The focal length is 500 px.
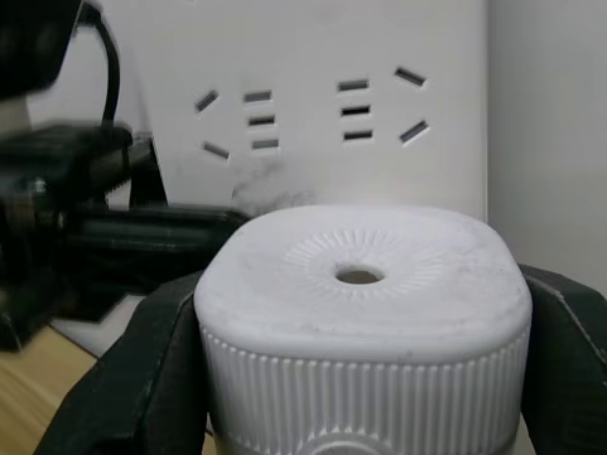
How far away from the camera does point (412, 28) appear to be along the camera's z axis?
0.330ft

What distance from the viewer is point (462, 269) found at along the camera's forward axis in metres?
0.083

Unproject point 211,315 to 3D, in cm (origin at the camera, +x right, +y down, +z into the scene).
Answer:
(-1.4, 1.3, 7.4)

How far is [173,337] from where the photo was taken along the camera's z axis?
0.071m

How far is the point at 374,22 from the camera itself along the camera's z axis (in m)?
0.101

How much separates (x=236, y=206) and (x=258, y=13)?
0.046 metres

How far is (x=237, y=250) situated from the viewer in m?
0.094

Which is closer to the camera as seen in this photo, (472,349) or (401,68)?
(472,349)

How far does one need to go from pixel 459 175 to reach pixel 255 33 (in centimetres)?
5.6

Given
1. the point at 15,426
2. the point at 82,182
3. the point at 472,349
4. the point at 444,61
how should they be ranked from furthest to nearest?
the point at 15,426, the point at 82,182, the point at 444,61, the point at 472,349

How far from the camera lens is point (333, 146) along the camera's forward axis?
0.114 m

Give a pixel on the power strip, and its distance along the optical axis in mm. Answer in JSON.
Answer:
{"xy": [327, 68], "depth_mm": 107}

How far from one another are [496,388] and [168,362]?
0.151 ft

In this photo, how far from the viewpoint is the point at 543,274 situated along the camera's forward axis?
0.085 m

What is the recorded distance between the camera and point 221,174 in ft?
0.406

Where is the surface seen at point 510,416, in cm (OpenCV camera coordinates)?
(3.1, 2.9, 7.3)

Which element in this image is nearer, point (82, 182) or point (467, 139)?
point (467, 139)
